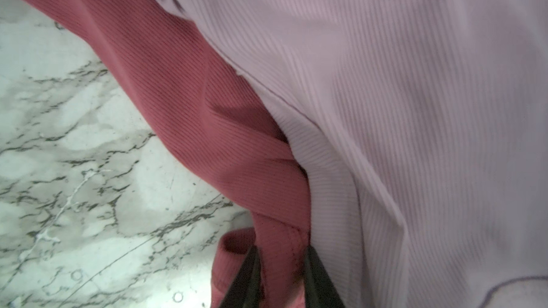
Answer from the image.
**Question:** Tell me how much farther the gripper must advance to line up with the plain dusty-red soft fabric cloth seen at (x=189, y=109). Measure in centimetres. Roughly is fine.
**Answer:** About 3 cm.

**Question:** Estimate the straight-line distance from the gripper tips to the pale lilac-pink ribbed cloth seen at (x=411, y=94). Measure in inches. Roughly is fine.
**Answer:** About 3 in.

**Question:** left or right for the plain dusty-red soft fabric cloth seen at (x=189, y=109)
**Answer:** Left.

